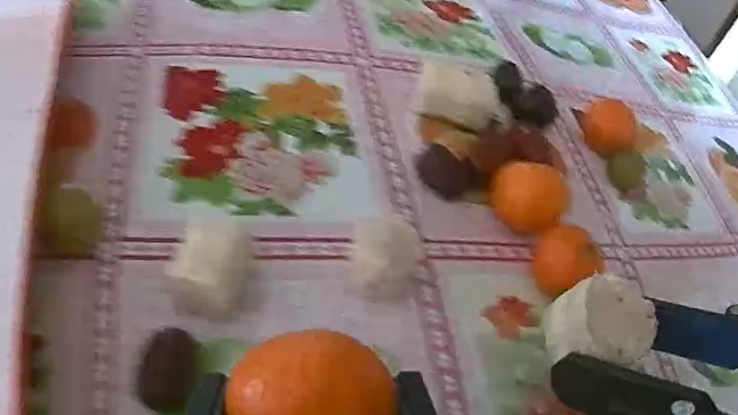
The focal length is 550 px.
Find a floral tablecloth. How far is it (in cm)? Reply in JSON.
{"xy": [279, 50], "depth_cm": 28.1}
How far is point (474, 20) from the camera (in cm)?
34.9
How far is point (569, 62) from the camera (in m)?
0.348
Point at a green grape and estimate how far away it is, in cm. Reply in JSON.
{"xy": [71, 217], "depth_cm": 18.0}
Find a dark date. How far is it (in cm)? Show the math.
Position in the image: (168, 362)
Opposite edges: (147, 410), (186, 331)
Size in the image = √((186 − 147)² + (410 − 331)²) = 88 px
Actual size ≈ 2.7 cm
Distance from the camera = focal length × actual size / size in the image = 550 × 2.7 / 88 = 16.9 cm
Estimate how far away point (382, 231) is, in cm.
19.4
